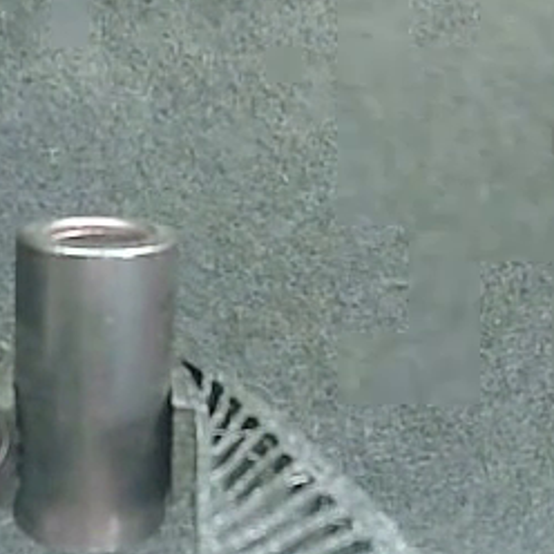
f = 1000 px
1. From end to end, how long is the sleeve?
4.0 cm.
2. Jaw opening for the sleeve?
That'd be about 1.8 cm.
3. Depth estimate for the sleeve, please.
The camera is 11.7 cm from the sleeve.
